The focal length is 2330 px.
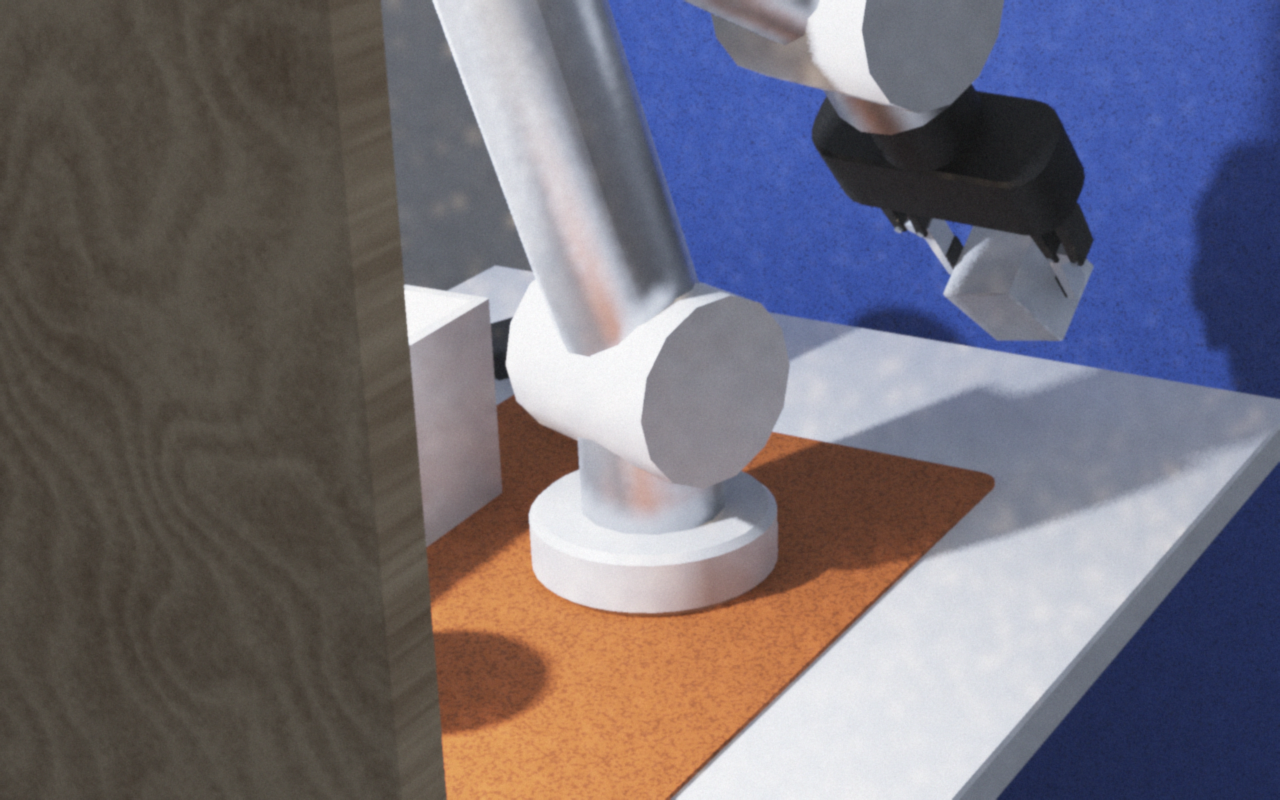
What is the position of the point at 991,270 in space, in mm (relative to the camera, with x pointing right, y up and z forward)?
(208, 77, 1381)

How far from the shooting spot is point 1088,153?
160.1cm

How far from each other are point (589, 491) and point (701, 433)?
7.9cm

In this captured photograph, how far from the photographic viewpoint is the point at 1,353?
66.4 centimetres

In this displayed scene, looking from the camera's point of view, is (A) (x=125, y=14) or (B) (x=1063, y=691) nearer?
(A) (x=125, y=14)

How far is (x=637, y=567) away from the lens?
119.2 cm

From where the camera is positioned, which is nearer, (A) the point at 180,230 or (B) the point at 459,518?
(A) the point at 180,230

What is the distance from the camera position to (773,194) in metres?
1.747

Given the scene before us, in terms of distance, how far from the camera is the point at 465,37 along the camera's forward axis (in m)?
1.081

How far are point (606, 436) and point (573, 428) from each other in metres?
0.032

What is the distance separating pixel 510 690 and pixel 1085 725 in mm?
750

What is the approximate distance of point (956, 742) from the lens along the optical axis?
108.5cm

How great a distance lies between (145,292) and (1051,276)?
0.846m

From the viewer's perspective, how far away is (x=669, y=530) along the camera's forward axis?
1215 mm

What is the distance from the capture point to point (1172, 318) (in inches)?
63.43

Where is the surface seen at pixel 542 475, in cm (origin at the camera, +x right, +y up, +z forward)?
(-5.7, -4.4, 137.5)

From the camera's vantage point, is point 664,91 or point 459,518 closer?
point 459,518
